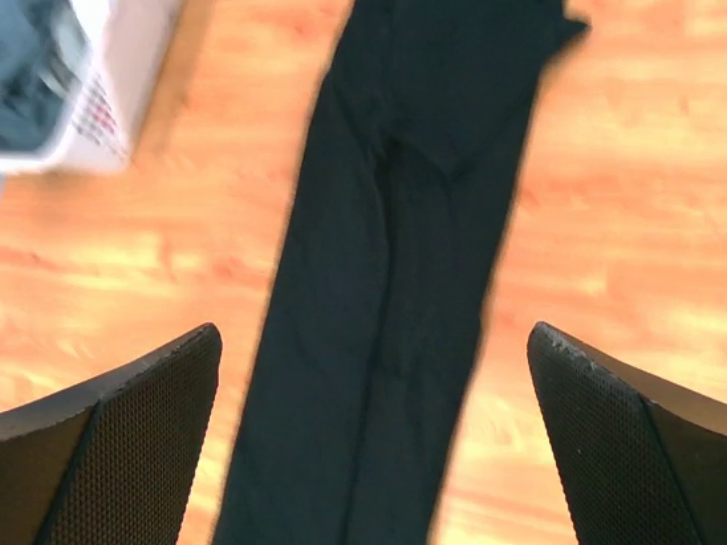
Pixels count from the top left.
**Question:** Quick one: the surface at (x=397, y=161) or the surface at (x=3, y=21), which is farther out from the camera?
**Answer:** Measured from the camera, the farther of the surface at (x=3, y=21) and the surface at (x=397, y=161) is the surface at (x=3, y=21).

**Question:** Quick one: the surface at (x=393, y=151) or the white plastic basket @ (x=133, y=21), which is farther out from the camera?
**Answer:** Measured from the camera, the farther of the white plastic basket @ (x=133, y=21) and the surface at (x=393, y=151) is the white plastic basket @ (x=133, y=21).

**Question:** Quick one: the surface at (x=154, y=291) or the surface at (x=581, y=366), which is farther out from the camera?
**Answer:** Measured from the camera, the farther of the surface at (x=581, y=366) and the surface at (x=154, y=291) is the surface at (x=154, y=291).

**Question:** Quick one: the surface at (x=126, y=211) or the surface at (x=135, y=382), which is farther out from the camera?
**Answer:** Measured from the camera, the farther of the surface at (x=135, y=382) and the surface at (x=126, y=211) is the surface at (x=126, y=211).

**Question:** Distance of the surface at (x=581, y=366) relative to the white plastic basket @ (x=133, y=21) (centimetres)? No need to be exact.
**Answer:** The segment joining the white plastic basket @ (x=133, y=21) and the surface at (x=581, y=366) has a length of 62 centimeters.

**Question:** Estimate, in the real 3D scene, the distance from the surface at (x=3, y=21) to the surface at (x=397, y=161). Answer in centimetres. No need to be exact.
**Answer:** The surface at (x=397, y=161) lies at a distance from the surface at (x=3, y=21) of about 46 centimeters.

